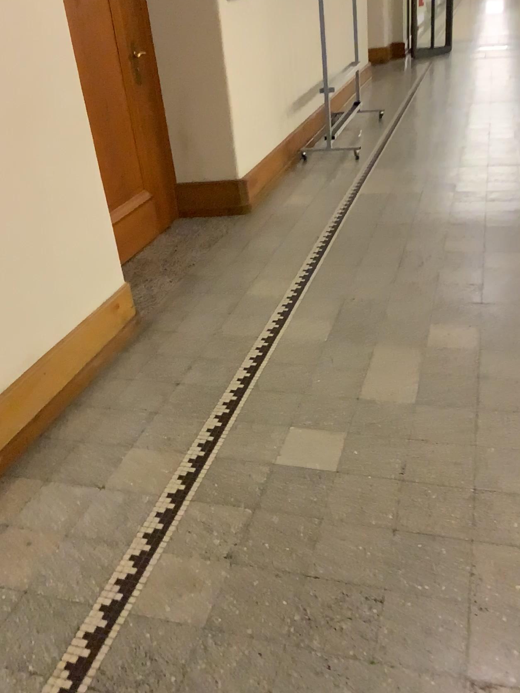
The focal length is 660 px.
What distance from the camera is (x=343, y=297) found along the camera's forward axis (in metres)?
3.08

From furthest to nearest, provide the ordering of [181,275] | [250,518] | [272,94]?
[272,94] > [181,275] > [250,518]

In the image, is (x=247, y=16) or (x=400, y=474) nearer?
(x=400, y=474)

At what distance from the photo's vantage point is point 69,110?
96.7 inches

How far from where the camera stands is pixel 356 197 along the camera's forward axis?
14.2ft

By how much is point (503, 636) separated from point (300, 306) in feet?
5.89

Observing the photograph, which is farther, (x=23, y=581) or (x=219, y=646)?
(x=23, y=581)

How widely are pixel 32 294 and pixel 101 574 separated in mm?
1035

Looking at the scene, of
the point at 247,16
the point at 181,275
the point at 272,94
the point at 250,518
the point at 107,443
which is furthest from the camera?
the point at 272,94

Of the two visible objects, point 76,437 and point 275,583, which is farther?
point 76,437

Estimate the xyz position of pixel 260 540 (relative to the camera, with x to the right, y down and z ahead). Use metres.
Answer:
(0.00, 0.53, 1.82)

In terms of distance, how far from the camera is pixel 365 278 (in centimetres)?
323

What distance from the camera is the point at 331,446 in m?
2.14

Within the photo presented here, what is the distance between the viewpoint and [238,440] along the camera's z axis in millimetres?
2224

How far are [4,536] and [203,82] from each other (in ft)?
9.90

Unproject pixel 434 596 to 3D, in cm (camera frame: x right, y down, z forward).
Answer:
(42, 60, 160)

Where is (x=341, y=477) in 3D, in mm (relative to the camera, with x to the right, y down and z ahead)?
(244, 396, 2004)

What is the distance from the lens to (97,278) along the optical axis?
2.74 m

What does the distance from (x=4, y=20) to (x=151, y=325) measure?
1.36 m

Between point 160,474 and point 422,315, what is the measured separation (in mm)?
1360

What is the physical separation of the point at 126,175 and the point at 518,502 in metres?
2.79

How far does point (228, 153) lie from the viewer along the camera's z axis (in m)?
4.21

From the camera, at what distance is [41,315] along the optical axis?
2387mm
